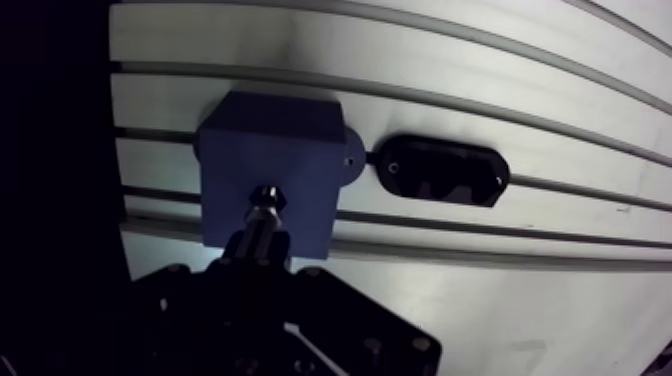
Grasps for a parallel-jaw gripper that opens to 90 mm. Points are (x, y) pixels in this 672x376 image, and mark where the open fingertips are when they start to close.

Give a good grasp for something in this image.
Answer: [[426, 210], [445, 117]]

